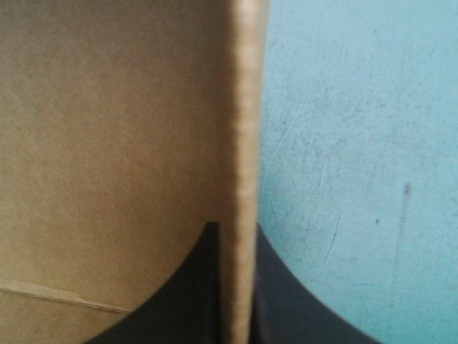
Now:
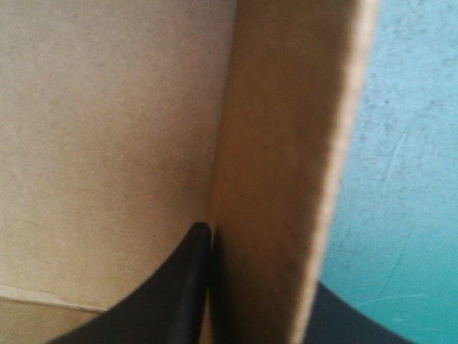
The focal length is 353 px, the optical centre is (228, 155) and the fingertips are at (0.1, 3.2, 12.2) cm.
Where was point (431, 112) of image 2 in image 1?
[340, 145]
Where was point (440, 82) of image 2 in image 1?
[343, 129]
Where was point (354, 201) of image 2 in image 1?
[303, 197]
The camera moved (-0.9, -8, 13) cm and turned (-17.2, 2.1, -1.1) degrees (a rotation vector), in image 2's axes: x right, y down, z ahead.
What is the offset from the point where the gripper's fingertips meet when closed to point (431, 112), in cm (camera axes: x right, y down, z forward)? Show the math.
Same point in image 1: (340, 145)
Lens distortion: small
With the camera's turn undone = (340, 145) rotated by (17.2, -2.1, 1.1) degrees = (333, 38)
Parallax in x = 333 - 431 = -98 px
Pixels from centre = 333 - 228 = 105 px
Depth = (focal length * move right - pixels from centre * move ahead) / parallax = (353 * (-0.9) - 105 * 13) / (-98) = (-317.7 - 1365) / (-98) = -1682.7 / (-98) = 17.2 cm
Right of the camera = (x - centre x) * depth / focal length = (431 - 228) * 17.2 / 353 = 9.9 cm
Down from the camera = (y - centre y) * depth / focal length = (112 - 155) * 17.2 / 353 = -2.1 cm
Offset = (right, down, depth) - fingertips = (9.9, -2.1, 17.2) - (0.1, 3.2, 12.2) = (9.8, -5.3, 5.0) cm
Between the fingers? no
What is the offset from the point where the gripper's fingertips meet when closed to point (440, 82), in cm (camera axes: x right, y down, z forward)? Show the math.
Same point in image 1: (343, 129)
Lens distortion: small
With the camera's turn undone = (343, 129) rotated by (17.2, -2.1, 1.1) degrees = (338, 20)
Parallax in x = 338 - 440 = -102 px
Pixels from centre = 338 - 228 = 110 px
Depth = (focal length * move right - pixels from centre * move ahead) / parallax = (353 * (-0.9) - 110 * 13) / (-102) = (-317.7 - 1430) / (-102) = -1747.7 / (-102) = 17.1 cm
Right of the camera = (x - centre x) * depth / focal length = (440 - 228) * 17.1 / 353 = 10.3 cm
Down from the camera = (y - centre y) * depth / focal length = (82 - 155) * 17.1 / 353 = -3.5 cm
Offset = (right, down, depth) - fingertips = (10.3, -3.5, 17.1) - (0.1, 3.2, 12.2) = (10.2, -6.7, 4.9) cm
Between the fingers? no
